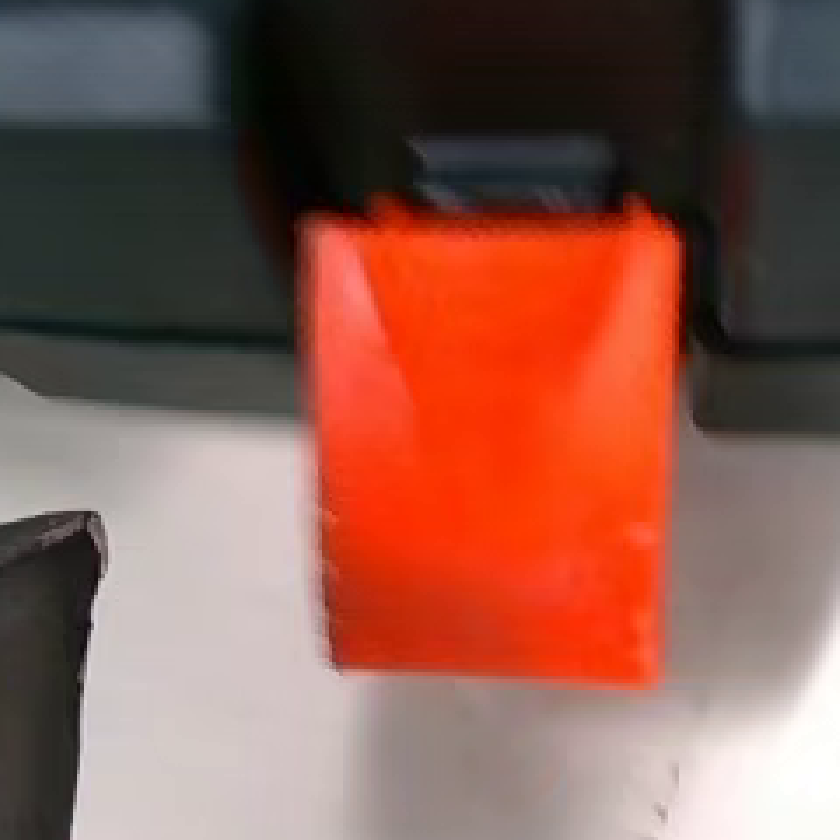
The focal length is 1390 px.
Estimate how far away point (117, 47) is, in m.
0.11
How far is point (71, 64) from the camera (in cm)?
10.7
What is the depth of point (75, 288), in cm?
12.7
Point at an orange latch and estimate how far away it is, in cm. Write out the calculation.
Pixel: (491, 355)
Edges: (491, 215), (491, 673)
Span in the image = 673 - 215 = 458 px
Physical span ≈ 3.5 cm
Depth = focal length · physical span / span in the image = 1390 · 3.5 / 458 = 10.6 cm
